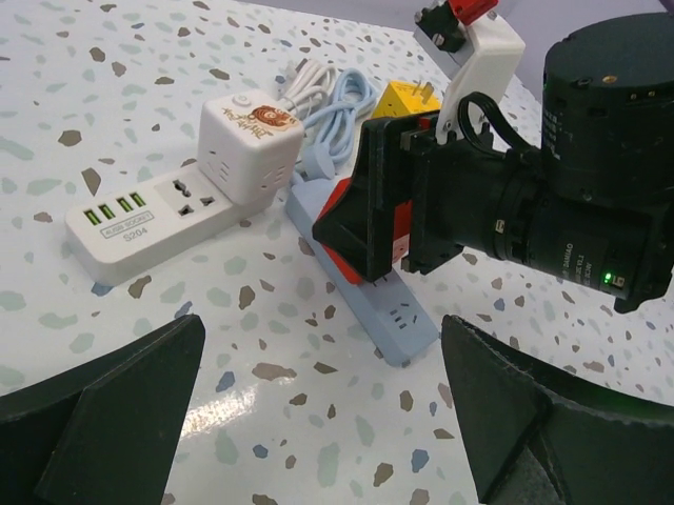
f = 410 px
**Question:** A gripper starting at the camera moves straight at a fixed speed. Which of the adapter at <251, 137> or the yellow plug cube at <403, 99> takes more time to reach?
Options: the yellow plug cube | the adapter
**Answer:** the yellow plug cube

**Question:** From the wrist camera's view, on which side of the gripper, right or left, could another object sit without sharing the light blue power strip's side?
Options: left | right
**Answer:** left

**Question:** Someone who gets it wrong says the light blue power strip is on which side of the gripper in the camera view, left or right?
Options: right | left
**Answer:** left

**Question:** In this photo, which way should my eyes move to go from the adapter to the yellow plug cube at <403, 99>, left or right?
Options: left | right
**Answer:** right

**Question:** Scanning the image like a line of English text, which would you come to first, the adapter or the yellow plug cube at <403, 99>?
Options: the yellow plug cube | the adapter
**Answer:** the adapter

